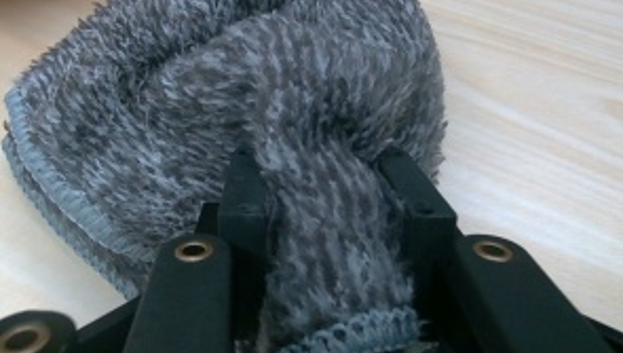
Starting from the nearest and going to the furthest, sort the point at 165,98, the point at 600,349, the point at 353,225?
the point at 600,349, the point at 353,225, the point at 165,98

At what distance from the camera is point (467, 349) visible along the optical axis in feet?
0.22

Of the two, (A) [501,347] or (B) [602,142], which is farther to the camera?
(B) [602,142]

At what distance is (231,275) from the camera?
0.07m

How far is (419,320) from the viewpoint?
77mm

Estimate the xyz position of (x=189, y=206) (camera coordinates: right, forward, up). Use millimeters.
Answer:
(-26, 96, -6)

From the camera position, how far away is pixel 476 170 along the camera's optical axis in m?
0.16

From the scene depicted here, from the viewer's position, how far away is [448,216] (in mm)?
75

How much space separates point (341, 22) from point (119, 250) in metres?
0.07

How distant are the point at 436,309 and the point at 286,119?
0.04 m

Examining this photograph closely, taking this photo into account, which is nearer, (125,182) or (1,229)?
(125,182)

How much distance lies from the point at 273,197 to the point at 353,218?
0.047ft

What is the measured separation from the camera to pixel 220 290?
0.06m

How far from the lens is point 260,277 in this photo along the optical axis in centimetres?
7.5

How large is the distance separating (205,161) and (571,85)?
15.0cm

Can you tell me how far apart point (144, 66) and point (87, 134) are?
0.02m

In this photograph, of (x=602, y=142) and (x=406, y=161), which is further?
(x=602, y=142)

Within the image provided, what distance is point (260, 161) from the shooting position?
8.6 centimetres

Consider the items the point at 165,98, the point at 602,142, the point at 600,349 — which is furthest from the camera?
the point at 602,142

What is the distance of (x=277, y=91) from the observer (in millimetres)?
88

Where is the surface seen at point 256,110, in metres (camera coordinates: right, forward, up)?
(-0.011, 0.090, 0.013)

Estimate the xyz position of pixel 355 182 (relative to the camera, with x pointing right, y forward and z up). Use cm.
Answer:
(0.8, 8.2, -0.1)

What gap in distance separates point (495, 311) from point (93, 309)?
117 mm
